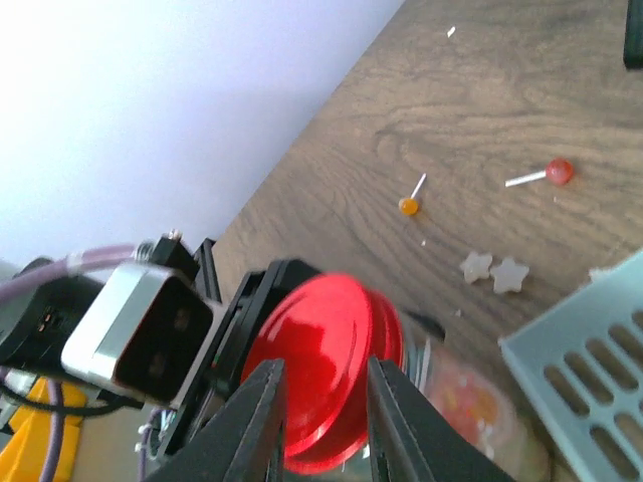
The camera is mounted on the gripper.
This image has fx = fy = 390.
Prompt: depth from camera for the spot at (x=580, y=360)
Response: 17.4 cm

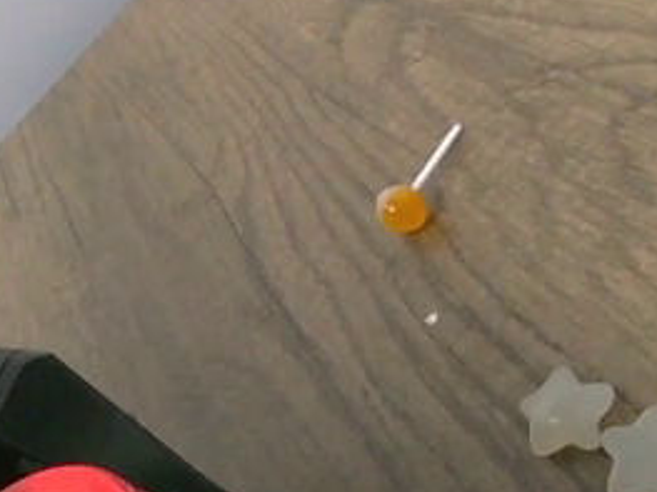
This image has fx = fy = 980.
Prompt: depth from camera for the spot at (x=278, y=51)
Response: 42.5 cm

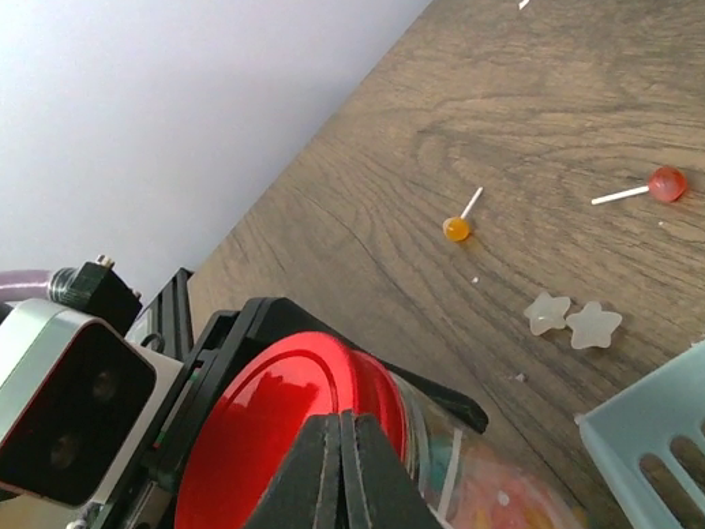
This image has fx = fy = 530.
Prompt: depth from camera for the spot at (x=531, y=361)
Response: 23.6 cm

